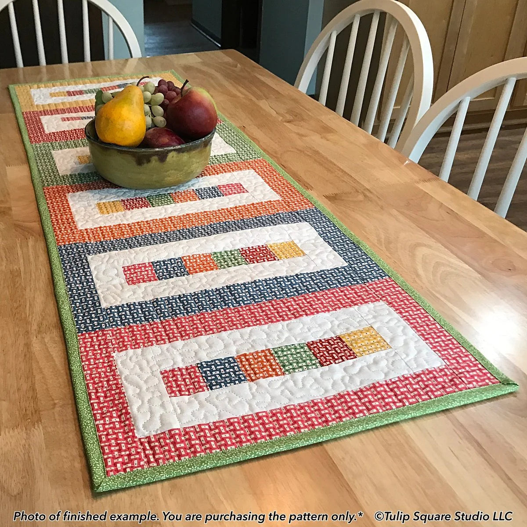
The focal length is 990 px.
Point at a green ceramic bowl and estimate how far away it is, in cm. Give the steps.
Pixel: (148, 161)
Endpoints: (92, 159), (207, 163)
Span in the image = √((207 - 92)² + (163 - 159)²) = 115 px
True span ≈ 17.6 cm
Distance from the camera = focal length × true span / span in the image = 990 × 17.6 / 115 = 151.5 cm
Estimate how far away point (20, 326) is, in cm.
123.6
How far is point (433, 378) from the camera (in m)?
1.179
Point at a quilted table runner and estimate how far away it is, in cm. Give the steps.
Pixel: (224, 308)
Endpoints: (36, 194), (489, 397)
Span in the image = √((489 - 36)² + (397 - 194)²) = 496 px
True span ≈ 63.3 cm
Distance from the camera = focal length × true span / span in the image = 990 × 63.3 / 496 = 126.3 cm
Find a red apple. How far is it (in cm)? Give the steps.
Pixel: (192, 113)
Endpoints: (184, 137), (200, 88)
Span in the image = √((200 - 184)² + (137 - 88)²) = 52 px
True span ≈ 7.8 cm
Distance from the camera = focal length × true span / span in the image = 990 × 7.8 / 52 = 148.5 cm
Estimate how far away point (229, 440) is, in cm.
110.2
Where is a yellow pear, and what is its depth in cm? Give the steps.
Pixel: (123, 118)
Endpoints: (113, 142), (136, 86)
Span in the image = √((136 - 113)² + (142 - 86)²) = 61 px
True span ≈ 9.0 cm
Distance from the camera = focal length × true span / span in the image = 990 × 9.0 / 61 = 146.1 cm
